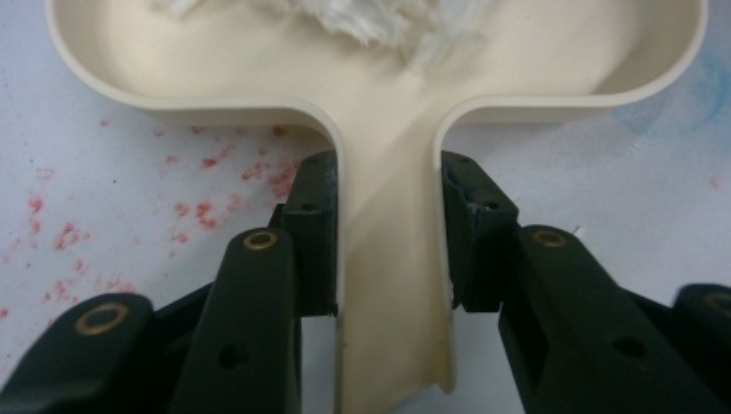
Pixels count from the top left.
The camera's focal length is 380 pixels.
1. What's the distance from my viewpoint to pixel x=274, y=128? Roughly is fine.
I'd estimate 12 cm.
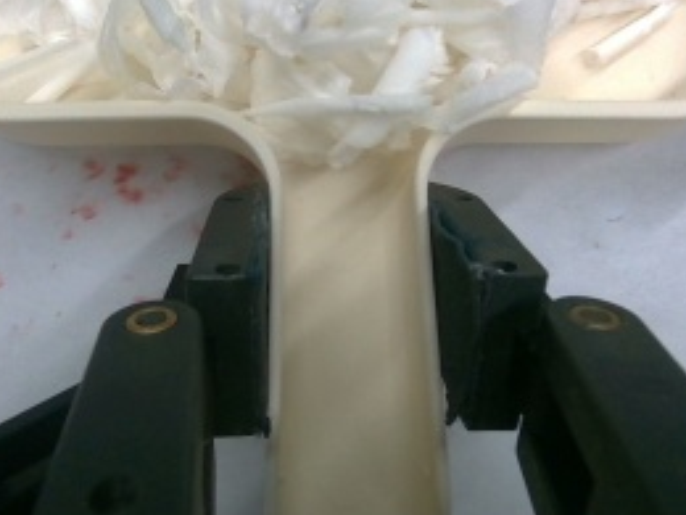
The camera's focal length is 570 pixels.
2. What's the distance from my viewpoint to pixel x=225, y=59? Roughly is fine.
I'd estimate 9 cm.
